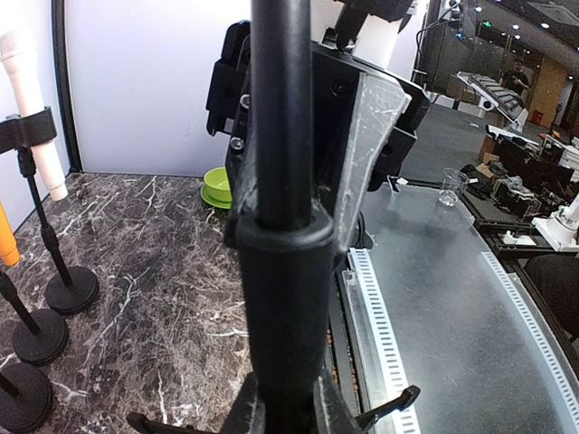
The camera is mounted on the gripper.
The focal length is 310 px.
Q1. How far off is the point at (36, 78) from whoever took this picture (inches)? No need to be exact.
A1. Around 10 in.

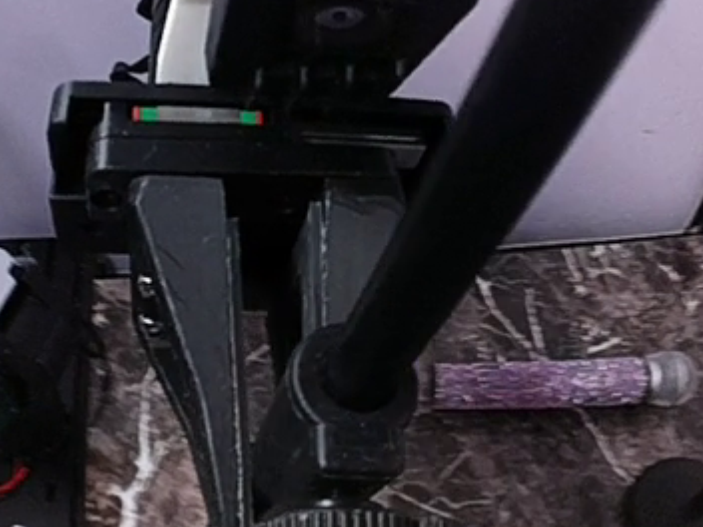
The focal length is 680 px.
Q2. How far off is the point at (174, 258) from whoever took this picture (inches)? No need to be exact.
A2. Around 5 in.

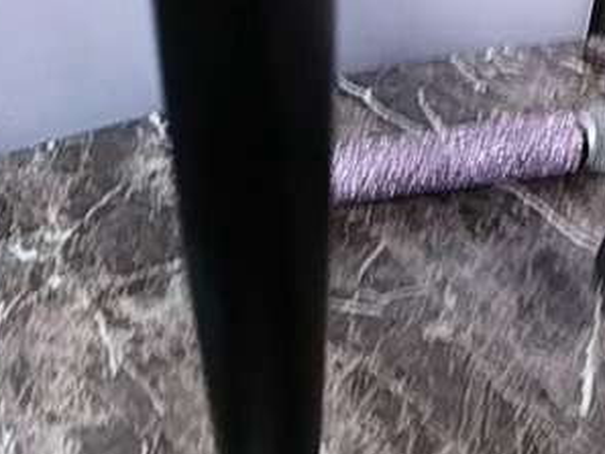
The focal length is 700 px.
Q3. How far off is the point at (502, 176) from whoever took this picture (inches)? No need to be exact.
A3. Around 18 in.

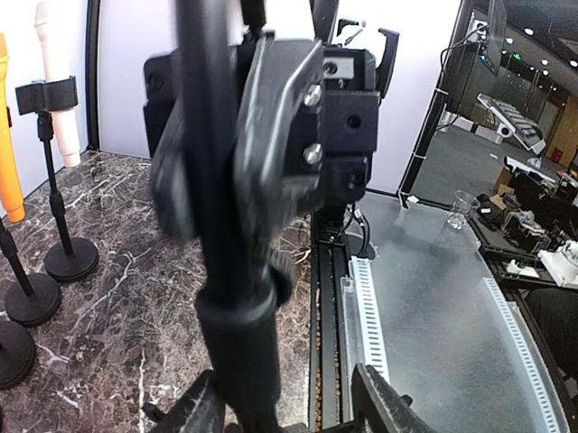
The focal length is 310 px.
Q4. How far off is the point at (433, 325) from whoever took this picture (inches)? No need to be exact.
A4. Around 20 in.

